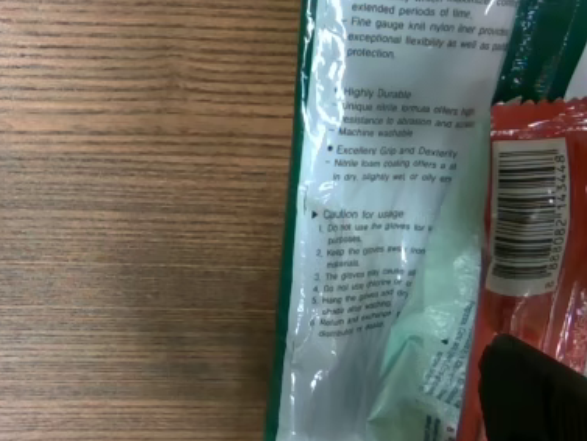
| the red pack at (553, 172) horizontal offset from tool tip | 6.7 centimeters right |
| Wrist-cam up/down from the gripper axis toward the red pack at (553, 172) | up |
